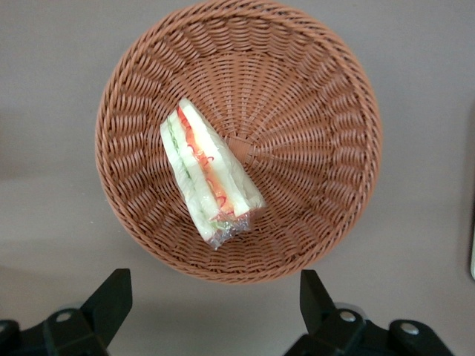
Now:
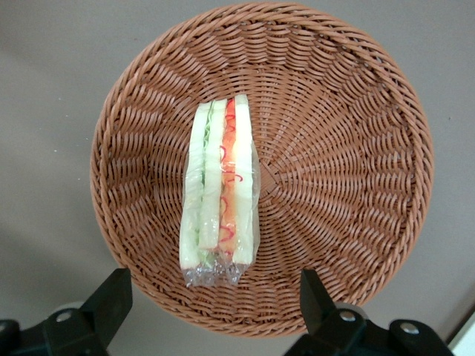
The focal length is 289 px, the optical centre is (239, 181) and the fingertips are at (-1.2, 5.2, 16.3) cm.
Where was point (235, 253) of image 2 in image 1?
[235, 210]
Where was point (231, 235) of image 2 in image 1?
[224, 199]
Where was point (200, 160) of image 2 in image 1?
[179, 164]
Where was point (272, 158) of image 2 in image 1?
[249, 132]
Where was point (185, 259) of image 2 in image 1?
[204, 233]
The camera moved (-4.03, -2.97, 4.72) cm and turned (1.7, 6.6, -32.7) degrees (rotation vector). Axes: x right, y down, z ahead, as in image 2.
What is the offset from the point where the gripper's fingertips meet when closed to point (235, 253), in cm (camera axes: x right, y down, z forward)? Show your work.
Match in image 1: (235, 210)
Lens distortion: small
Without the rotation = (235, 210) rotated by (-1.7, -6.6, 32.7) degrees = (185, 202)
Disparity in y = 202 - 253 = -51 px
Pixels from centre = 202 - 181 = 21 px
Depth = (focal length * move down - pixels from centre * move ahead) / disparity = (289 * (-2.97) - 21 * 4.72) / (-51) = (-858.33 - 99.12) / (-51) = -957.45 / (-51) = 18.8 cm
Right of the camera = (x - centre x) * depth / focal length = (235 - 239) * 18.8 / 289 = -0.3 cm
Down from the camera = (y - centre y) * depth / focal length = (253 - 181) * 18.8 / 289 = 4.7 cm
Offset = (right, down, depth) - fingertips = (-0.3, 4.7, 18.8) - (-1.2, 5.2, 16.3) = (0.9, -0.5, 2.5) cm
Would closing now pinch that exact spot? no
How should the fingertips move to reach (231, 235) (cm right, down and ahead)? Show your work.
Match in image 1: (224, 199)
Lens distortion: small
Without the rotation = (224, 199) rotated by (-1.7, -6.6, 32.7) degrees = (182, 187)
Disparity in x = 182 - 231 = -49 px
Pixels from centre = 182 - 239 = -57 px
Depth = (focal length * move right - pixels from centre * move ahead) / disparity = (289 * (-4.03) - (-57) * 4.72) / (-49) = (-1164.67 - (-269.04)) / (-49) = -895.63 / (-49) = 18.3 cm
Right of the camera = (x - centre x) * depth / focal length = (231 - 239) * 18.3 / 289 = -0.5 cm
Down from the camera = (y - centre y) * depth / focal length = (235 - 181) * 18.3 / 289 = 3.4 cm
Offset = (right, down, depth) - fingertips = (-0.5, 3.4, 18.3) - (-1.2, 5.2, 16.3) = (0.7, -1.8, 2.0) cm
Would closing now pinch that exact spot? no
